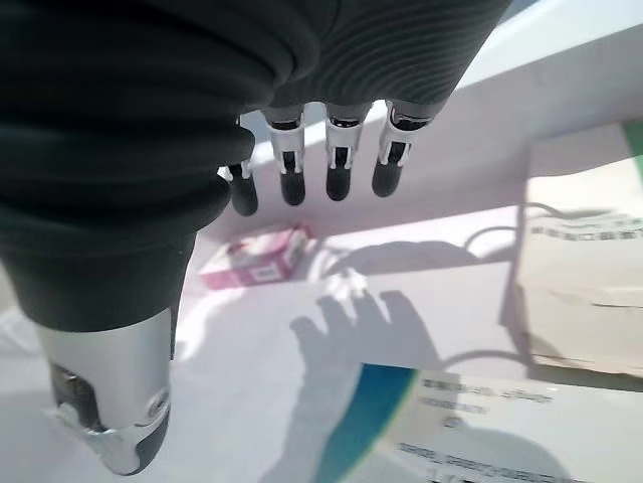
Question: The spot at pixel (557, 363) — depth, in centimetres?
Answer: The spot at pixel (557, 363) appears at a camera distance of 13.5cm.

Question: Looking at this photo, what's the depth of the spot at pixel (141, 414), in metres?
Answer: The spot at pixel (141, 414) is at a depth of 0.071m.

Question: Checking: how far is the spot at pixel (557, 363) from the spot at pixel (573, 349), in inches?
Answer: The straight-line distance between the spot at pixel (557, 363) and the spot at pixel (573, 349) is 0.4in.

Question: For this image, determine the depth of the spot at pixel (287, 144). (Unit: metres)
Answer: The spot at pixel (287, 144) has a depth from the camera of 0.124m.

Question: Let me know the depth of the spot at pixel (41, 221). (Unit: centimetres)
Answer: Along the camera's viewing axis, the spot at pixel (41, 221) is 4.5cm out.

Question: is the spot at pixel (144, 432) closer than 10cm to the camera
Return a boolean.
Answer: True

